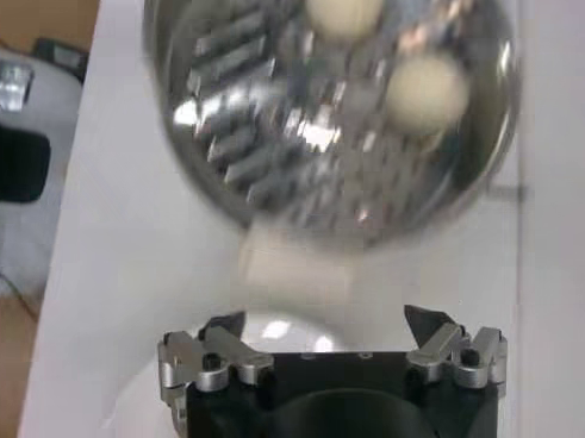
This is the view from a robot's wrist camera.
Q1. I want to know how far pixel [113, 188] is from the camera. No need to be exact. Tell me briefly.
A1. About 464 mm.

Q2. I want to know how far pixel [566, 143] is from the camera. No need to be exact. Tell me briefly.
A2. About 558 mm.

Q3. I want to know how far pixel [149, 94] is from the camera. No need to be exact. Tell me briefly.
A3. About 488 mm.

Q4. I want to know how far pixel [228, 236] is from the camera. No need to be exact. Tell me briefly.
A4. About 477 mm.

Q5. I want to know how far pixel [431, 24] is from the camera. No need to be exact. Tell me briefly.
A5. About 370 mm.

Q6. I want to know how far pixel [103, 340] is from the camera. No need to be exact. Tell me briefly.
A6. About 436 mm.

